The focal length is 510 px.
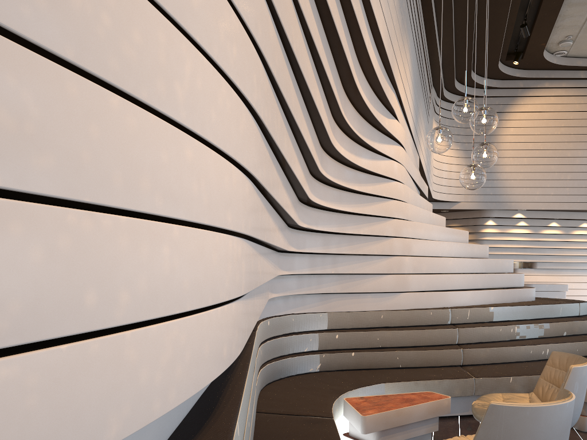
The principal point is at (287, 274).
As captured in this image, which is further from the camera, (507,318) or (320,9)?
(507,318)

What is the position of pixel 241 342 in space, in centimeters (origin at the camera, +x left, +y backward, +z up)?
(14, -154, -21)

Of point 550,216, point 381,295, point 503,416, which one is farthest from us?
point 550,216

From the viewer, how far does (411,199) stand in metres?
5.36

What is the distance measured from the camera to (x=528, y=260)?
43.4 feet

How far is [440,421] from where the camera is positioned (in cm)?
440

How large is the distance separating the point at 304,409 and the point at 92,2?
303cm

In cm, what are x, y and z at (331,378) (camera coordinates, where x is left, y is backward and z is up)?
(-37, -430, -89)

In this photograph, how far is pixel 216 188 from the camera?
115cm

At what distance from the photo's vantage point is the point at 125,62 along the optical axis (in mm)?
772

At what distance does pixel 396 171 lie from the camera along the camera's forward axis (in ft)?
15.8

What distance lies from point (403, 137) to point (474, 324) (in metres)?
2.08

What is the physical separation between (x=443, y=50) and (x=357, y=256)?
676 cm

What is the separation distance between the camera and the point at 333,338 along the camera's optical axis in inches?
182

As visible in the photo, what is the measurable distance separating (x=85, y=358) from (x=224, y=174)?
643mm

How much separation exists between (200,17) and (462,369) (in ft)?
14.4

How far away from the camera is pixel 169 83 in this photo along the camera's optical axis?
904 millimetres

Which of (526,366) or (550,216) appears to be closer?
(526,366)

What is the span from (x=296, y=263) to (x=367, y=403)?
1.24 m

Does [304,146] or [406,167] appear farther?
[406,167]

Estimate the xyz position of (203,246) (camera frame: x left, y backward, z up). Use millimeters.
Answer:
(181, -1085, 61)

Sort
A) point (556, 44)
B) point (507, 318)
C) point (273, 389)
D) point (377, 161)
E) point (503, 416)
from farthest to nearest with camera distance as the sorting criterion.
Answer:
point (556, 44) > point (507, 318) > point (377, 161) > point (273, 389) > point (503, 416)

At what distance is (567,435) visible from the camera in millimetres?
2331
